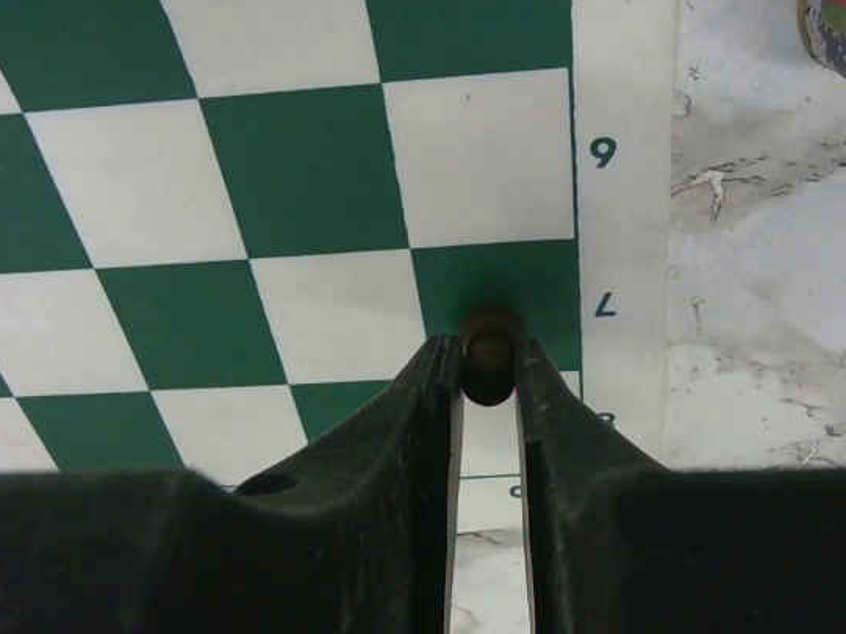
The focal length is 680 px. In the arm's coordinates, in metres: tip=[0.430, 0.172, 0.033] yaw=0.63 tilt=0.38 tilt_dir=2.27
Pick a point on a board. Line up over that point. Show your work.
Board: at (257, 116)
Going straight down, the gripper lands at: (488, 349)
Gap right in the image ≈ -0.045 m
Gap up in the image ≈ 0.050 m
Image right, in the arm's axes = (cos(yaw), sin(yaw)) = (cos(0.63), sin(0.63)) = (0.808, 0.589)
Image up, in the arm's axes = (-sin(yaw), cos(yaw)) = (-0.589, 0.808)
Move = gap right × image right + gap up × image up = -0.045 × (0.808, 0.589) + 0.050 × (-0.589, 0.808) = (-0.066, 0.014) m
Goal = tip + move = (0.430, 0.172) + (-0.066, 0.014) = (0.364, 0.186) m
Distance to move = √((-0.066)² + 0.014²) = 0.067 m
Lined up to begin with (within 0.02 m)? 0.067 ≥ 0.02, so no
